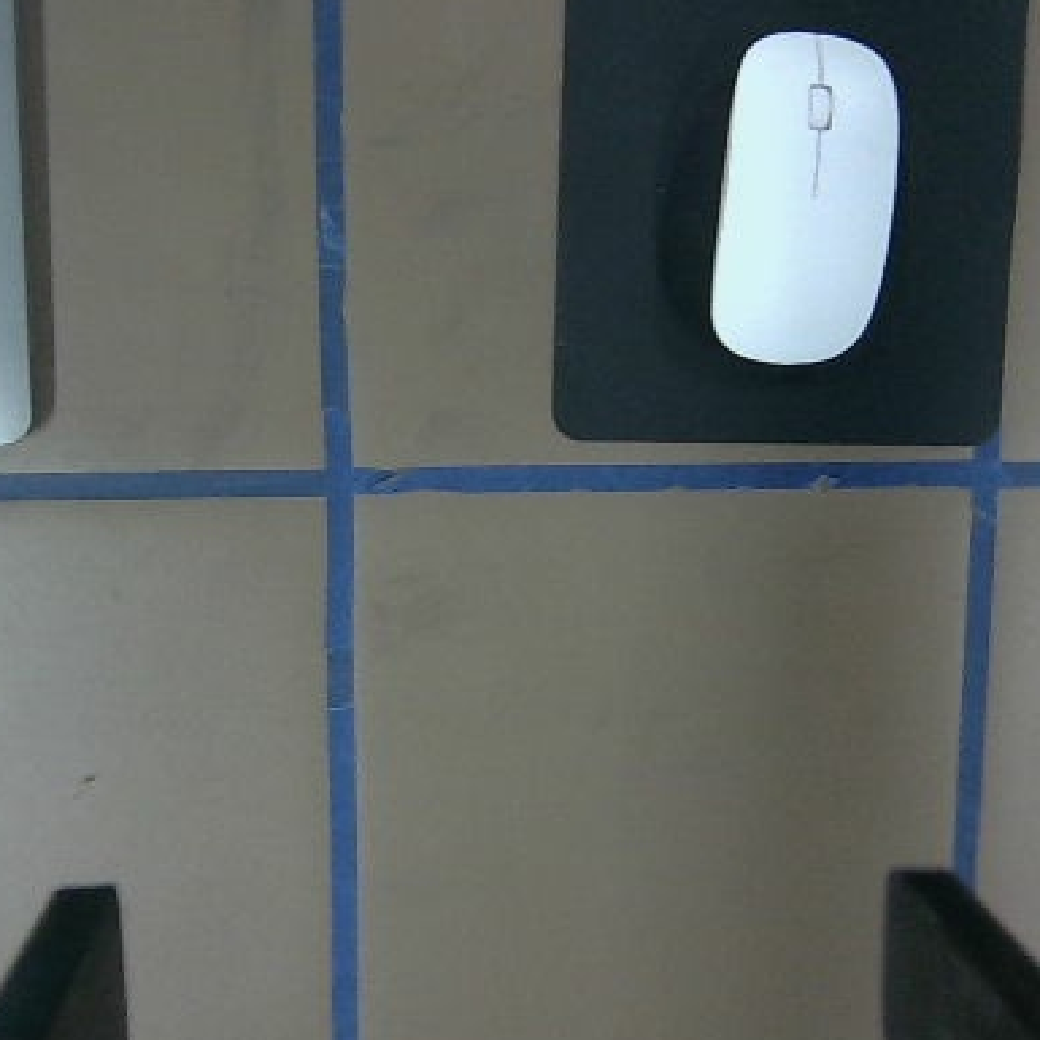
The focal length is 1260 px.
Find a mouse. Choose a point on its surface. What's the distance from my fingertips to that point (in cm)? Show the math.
Where the fingertips would meet: at (495, 906), depth ~ 16.0 cm
Mouse: at (814, 122), depth ~ 42.0 cm
Forward = object depth - fingertip depth = 42.0 - 16.0 = 26.0 cm
Right of the fingertips ~ 12.6 cm
Down from the fingertips ~ -16.8 cm
Straight-line distance = sqrt(forward**2 + right**2 + down**2) = sqrt(26.0**2 + 12.6**2 + (-16.8)**2) = 33.4 cm
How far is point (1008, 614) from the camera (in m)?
0.471
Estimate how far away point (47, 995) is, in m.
0.120
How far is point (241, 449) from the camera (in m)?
0.450
